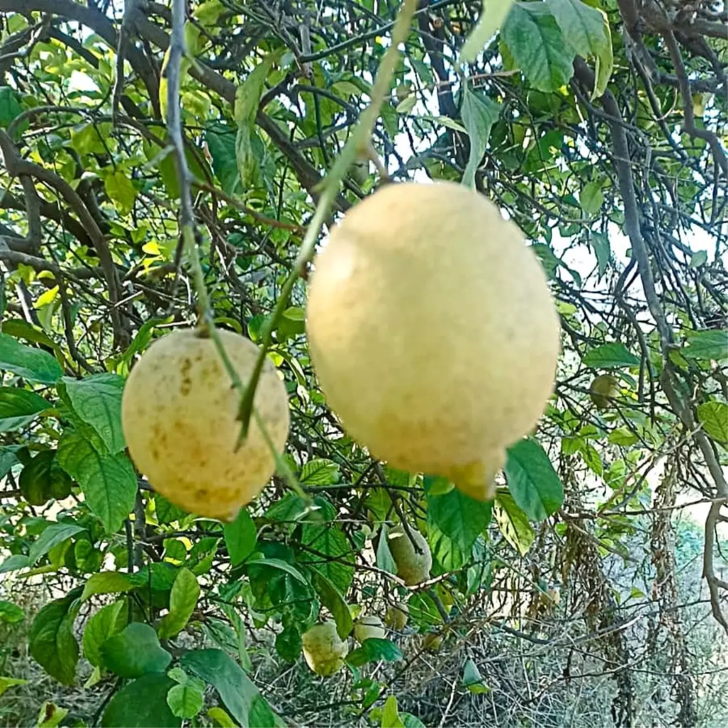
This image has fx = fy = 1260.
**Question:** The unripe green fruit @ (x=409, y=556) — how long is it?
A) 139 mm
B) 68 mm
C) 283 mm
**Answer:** B

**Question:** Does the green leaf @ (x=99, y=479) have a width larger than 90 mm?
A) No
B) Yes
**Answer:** A

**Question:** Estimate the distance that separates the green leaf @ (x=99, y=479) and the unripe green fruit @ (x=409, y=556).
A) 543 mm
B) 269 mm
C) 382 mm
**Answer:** A

